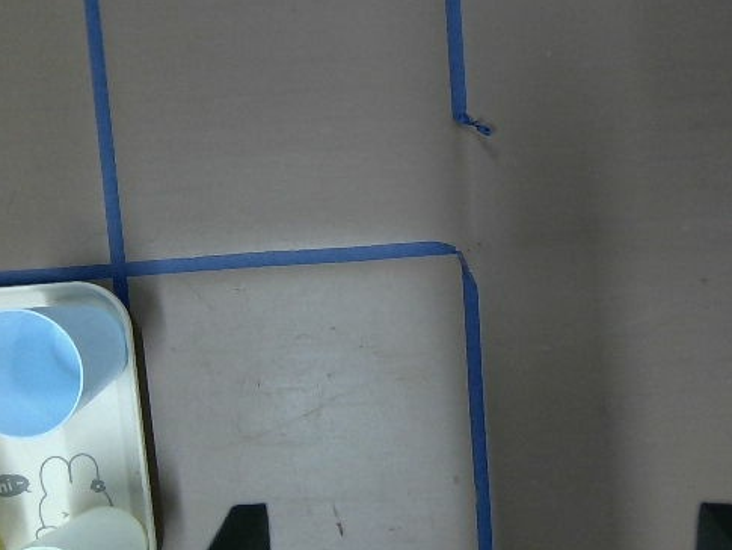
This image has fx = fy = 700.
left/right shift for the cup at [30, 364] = left: 28cm
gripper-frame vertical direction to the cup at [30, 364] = down
